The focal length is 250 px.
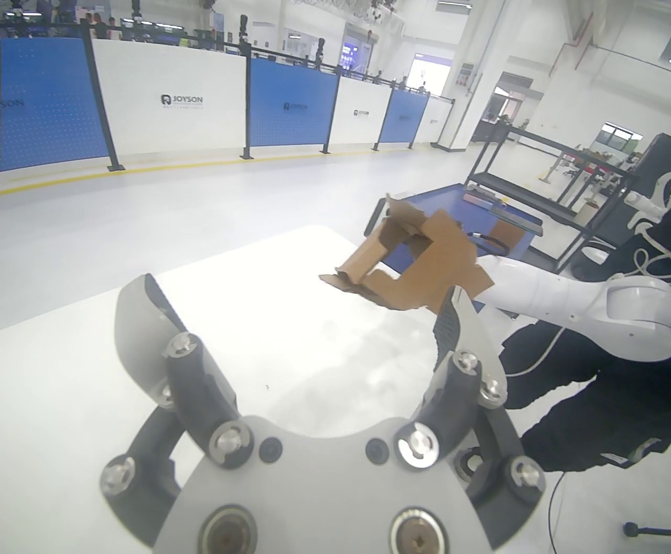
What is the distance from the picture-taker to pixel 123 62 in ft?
6.63

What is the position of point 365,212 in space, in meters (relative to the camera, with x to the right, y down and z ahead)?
(0.425, -0.684, 2.682)

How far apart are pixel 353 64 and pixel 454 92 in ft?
7.26

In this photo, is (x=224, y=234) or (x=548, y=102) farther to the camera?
(x=548, y=102)

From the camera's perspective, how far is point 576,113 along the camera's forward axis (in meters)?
4.66

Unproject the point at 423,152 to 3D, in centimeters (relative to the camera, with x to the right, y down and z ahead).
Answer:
(215.5, -273.3, 543.6)

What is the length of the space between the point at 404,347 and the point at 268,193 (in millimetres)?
2425

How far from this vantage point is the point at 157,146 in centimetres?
259.3

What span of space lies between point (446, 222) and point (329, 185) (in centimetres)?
306.7

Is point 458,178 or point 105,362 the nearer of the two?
point 105,362

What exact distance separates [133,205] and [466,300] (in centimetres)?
257.6

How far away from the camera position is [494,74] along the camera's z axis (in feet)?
15.25

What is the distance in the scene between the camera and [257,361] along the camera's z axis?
47.4cm

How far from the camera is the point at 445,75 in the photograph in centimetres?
518.5

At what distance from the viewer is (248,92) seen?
2.86 metres

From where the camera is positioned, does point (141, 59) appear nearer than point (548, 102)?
Yes

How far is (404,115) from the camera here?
15.244ft

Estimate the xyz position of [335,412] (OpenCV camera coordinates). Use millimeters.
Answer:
(16, 233, 428)

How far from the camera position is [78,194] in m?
1.99

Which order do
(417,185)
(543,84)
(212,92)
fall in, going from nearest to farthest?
1. (212,92)
2. (417,185)
3. (543,84)

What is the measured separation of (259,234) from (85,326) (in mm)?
1617

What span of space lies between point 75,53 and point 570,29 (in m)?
8.06

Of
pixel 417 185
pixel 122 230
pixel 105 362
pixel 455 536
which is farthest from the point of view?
pixel 417 185
